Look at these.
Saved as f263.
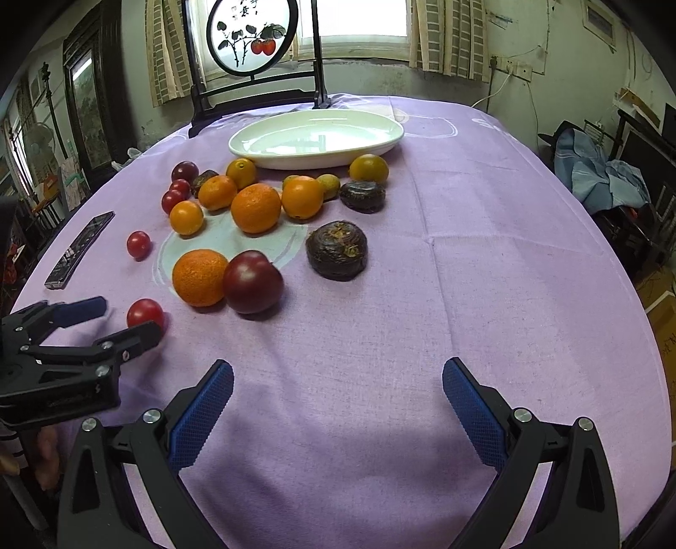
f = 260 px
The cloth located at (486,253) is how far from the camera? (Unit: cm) 18.8 cm
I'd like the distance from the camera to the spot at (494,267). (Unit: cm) 17.8 cm
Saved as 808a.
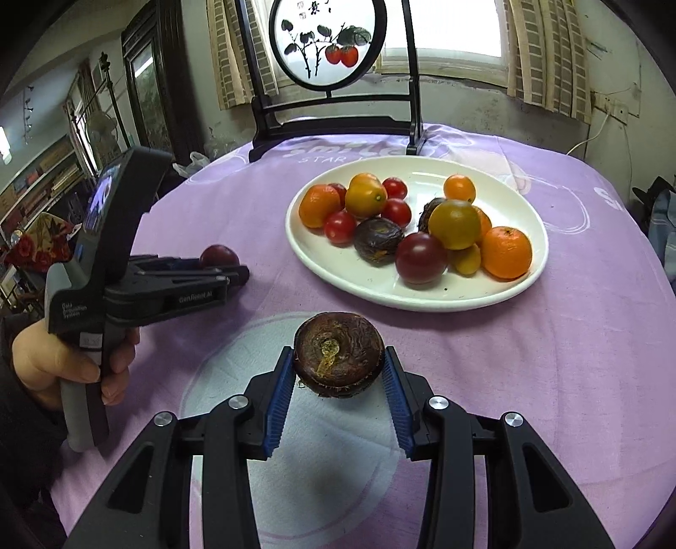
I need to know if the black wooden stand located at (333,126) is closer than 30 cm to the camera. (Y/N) N
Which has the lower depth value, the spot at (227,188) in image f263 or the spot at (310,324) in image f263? the spot at (310,324) in image f263
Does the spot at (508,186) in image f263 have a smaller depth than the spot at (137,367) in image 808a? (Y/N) N
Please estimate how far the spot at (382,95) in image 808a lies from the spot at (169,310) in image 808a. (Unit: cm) 46.8 cm
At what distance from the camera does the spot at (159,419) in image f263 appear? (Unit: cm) 6.0 cm
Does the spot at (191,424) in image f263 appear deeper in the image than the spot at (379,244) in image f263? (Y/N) N
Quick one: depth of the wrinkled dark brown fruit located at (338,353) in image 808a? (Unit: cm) 11.0 cm
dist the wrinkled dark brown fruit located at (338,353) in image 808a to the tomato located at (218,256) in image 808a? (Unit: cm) 16.8 cm
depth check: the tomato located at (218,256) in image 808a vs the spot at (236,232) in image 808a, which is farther the spot at (236,232) in image 808a
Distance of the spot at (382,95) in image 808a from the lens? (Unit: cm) 37.0 cm
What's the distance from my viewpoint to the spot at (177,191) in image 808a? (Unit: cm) 43.4 cm
